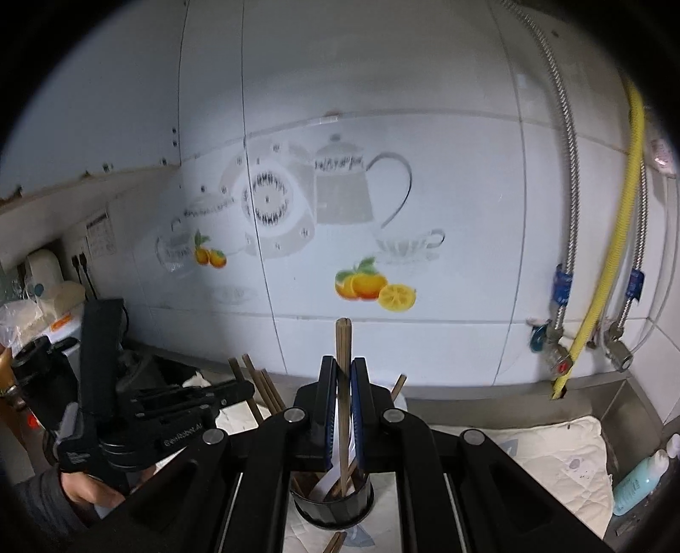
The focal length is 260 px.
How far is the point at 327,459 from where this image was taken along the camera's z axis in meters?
0.07

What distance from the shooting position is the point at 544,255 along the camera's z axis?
0.796 feet

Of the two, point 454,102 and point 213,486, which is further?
point 454,102

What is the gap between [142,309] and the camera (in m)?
0.46

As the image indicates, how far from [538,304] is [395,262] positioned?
20.1 centimetres

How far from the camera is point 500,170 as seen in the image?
0.22m

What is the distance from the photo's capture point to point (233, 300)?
1.239 ft

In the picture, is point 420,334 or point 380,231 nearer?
point 380,231

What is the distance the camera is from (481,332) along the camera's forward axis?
0.994 ft

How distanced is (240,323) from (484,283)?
0.36m

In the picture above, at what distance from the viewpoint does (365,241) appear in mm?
295

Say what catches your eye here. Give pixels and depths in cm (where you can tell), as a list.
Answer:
- lighter brown chopstick (342, 353): 12.4 cm
- turquoise bottle (638, 485)
- yellow hose (620, 239)
- printed teapot (344, 187): 27.4 cm

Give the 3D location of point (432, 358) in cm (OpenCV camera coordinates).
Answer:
(12.5, 9.0, 33.6)

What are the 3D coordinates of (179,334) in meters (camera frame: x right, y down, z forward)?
(-0.331, 0.083, 0.454)

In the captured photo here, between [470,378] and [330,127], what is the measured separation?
14.96 inches

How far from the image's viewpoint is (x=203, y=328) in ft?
1.39

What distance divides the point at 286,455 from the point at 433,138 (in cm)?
29.1

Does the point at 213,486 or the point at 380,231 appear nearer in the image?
the point at 213,486
